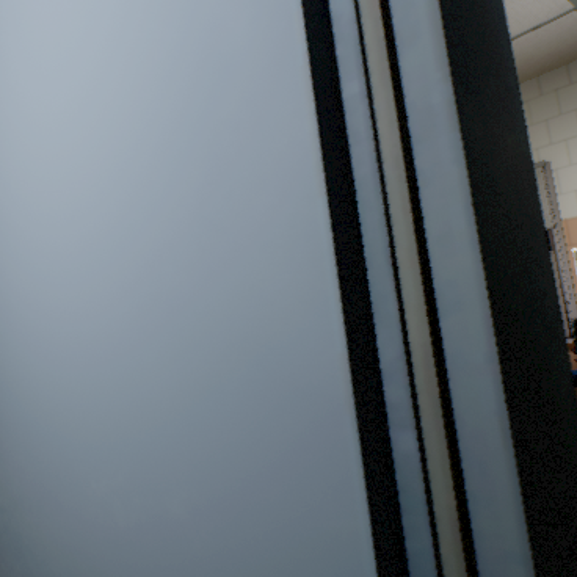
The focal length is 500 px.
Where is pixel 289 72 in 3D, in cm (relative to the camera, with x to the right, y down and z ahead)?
(0, -25, 57)

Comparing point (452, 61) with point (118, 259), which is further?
point (118, 259)

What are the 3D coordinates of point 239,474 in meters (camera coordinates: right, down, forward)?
(-0.06, 0.23, 0.62)

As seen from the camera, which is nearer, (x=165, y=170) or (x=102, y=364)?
(x=165, y=170)

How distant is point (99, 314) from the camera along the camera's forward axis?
0.82 meters

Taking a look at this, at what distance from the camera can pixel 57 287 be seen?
0.91 meters

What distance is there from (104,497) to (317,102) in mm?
698

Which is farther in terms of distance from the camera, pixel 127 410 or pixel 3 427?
pixel 3 427

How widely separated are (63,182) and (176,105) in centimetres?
34

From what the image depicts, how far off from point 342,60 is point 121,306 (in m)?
0.48

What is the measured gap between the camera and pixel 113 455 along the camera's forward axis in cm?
79

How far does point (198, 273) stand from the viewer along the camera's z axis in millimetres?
665

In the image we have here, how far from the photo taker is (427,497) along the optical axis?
21.4 inches

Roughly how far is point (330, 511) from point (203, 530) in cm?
22

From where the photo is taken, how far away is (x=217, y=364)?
64 centimetres

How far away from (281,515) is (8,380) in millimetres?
780

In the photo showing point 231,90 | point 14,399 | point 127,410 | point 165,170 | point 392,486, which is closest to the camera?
point 392,486

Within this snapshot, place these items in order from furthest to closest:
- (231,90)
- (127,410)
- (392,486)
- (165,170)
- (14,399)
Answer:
(14,399) → (127,410) → (165,170) → (231,90) → (392,486)

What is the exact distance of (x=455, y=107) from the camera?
55 centimetres

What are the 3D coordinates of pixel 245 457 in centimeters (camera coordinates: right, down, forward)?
(-6, 20, 61)

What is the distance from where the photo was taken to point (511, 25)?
420 centimetres

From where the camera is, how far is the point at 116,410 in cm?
79

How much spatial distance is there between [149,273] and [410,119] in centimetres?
41
